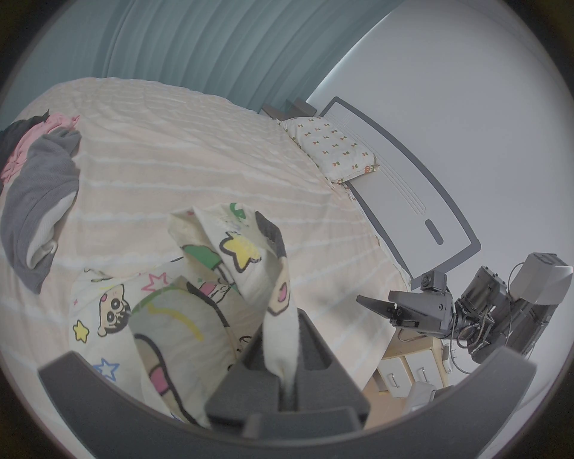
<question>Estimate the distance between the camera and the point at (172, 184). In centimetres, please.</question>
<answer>25.9cm.</answer>
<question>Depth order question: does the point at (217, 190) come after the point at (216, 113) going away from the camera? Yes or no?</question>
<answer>No.</answer>
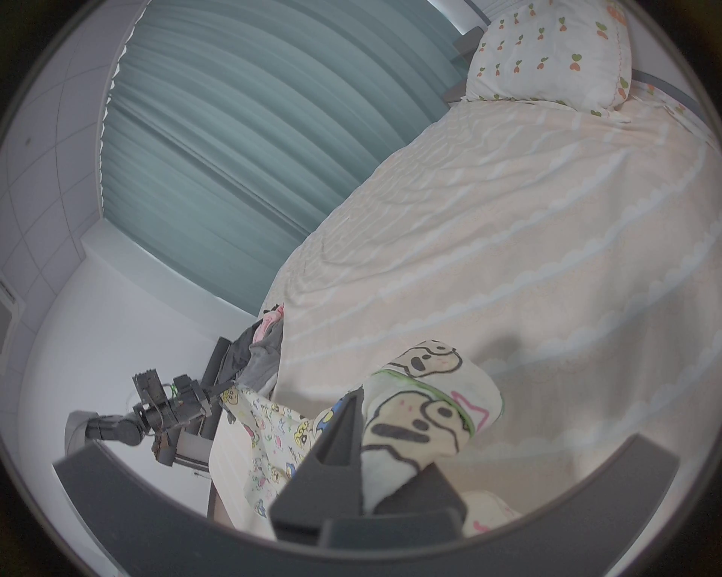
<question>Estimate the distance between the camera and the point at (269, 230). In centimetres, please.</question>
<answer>149.4cm.</answer>
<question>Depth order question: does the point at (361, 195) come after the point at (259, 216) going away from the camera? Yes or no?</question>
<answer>No.</answer>
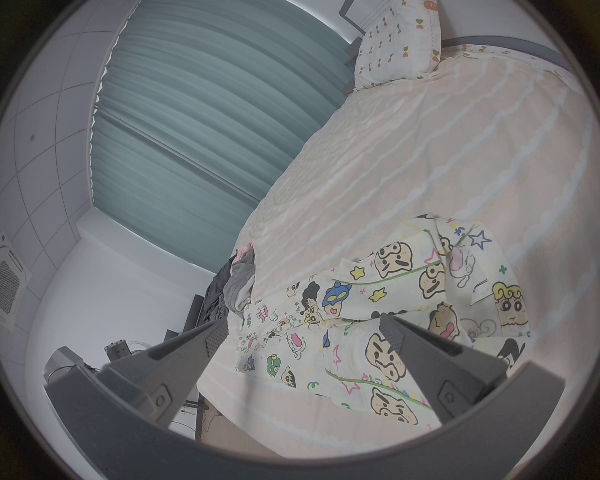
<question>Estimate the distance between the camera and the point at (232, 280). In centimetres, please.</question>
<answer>59.4cm.</answer>
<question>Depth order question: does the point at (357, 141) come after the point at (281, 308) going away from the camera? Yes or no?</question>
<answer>Yes.</answer>
